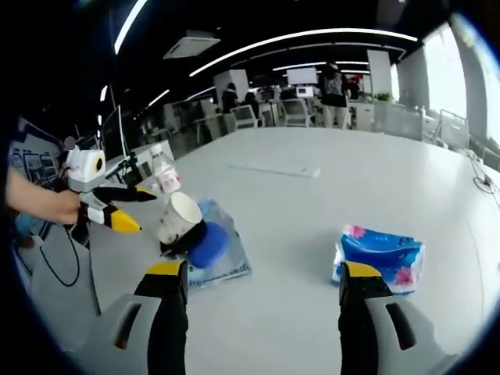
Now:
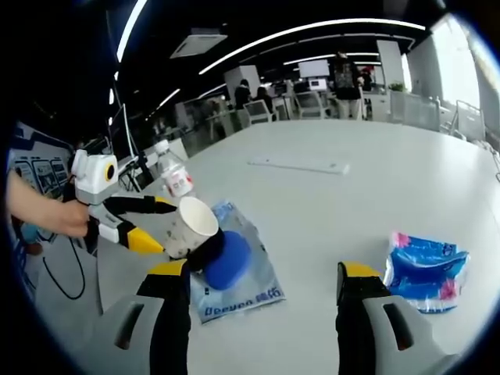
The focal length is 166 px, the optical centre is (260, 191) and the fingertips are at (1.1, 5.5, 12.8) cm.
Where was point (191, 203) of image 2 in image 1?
[181, 197]
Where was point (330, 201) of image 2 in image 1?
[298, 200]
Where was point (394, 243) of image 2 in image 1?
[347, 233]
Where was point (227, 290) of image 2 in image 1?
[208, 268]
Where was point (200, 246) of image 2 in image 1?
[187, 232]
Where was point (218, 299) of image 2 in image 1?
[200, 275]
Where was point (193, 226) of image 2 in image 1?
[183, 215]
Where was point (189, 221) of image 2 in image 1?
[179, 211]
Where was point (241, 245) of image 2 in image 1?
[220, 233]
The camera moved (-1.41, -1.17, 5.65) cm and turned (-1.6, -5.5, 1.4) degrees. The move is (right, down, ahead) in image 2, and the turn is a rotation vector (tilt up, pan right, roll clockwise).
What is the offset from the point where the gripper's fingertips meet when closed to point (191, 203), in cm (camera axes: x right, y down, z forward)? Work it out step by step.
Match in image 1: (181, 197)
Lens distortion: small
Corrected for the turn = (181, 197) rotated by (1.6, 5.5, -1.4) degrees = (200, 194)
Shift in x = 200 − 191 = 9 px, too small to triangulate
Depth ≈ 22.8 cm
Right of the camera ≈ -10.1 cm
Down from the camera ≈ 1.8 cm
Offset = (right, down, depth) − fingertips = (-10.1, 1.8, 22.8) − (1.1, 5.5, 12.8) = (-11.2, -3.7, 10.0) cm
Would the fingertips close on that exact spot? no
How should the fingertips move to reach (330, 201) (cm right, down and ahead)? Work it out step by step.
Match in image 1: (298, 200)
Lens distortion: too large to triangulate
Depth ≈ 28.1 cm
Right of the camera ≈ 12.7 cm
Down from the camera ≈ 2.0 cm
Offset = (right, down, depth) − fingertips = (12.7, 2.0, 28.1) − (1.1, 5.5, 12.8) = (11.6, -3.5, 15.3) cm
Would the fingertips close on that exact spot? no
